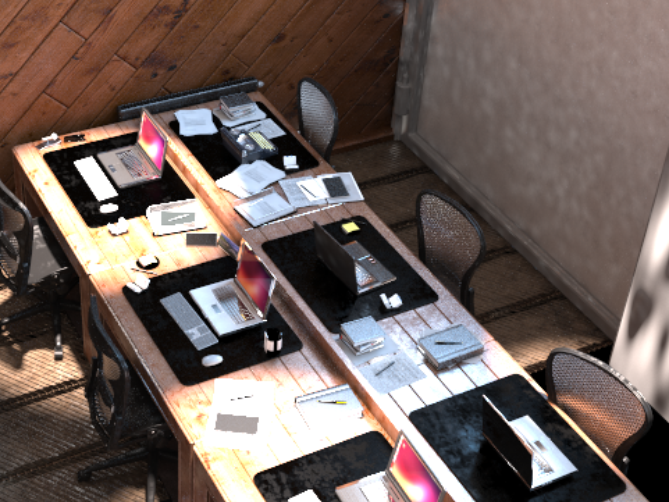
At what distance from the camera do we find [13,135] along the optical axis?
7691 mm

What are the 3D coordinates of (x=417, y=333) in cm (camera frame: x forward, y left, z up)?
(653, -44, -43)

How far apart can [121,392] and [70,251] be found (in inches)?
50.2

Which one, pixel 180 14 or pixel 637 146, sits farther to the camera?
pixel 180 14

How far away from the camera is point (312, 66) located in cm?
860

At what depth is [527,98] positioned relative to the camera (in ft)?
26.0

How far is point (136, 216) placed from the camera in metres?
7.13

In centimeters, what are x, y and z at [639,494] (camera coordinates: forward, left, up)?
(577, -139, -111)

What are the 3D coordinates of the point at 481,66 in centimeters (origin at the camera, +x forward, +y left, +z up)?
(826, -98, 124)

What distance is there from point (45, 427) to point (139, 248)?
1117 mm

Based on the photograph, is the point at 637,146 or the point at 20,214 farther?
the point at 637,146

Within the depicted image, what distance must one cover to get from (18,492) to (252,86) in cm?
324

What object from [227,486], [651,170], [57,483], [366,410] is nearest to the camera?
[227,486]

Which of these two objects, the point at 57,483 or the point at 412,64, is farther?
the point at 412,64

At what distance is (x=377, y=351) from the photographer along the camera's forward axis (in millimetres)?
6390

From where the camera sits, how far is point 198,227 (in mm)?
7080

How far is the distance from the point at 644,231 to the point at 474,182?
1693 mm

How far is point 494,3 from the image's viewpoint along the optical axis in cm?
796

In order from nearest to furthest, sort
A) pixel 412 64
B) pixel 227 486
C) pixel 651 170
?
pixel 227 486
pixel 651 170
pixel 412 64

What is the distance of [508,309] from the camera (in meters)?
7.90

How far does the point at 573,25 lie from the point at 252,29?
214 cm

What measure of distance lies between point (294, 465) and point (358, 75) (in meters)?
3.88

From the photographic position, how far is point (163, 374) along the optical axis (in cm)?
613
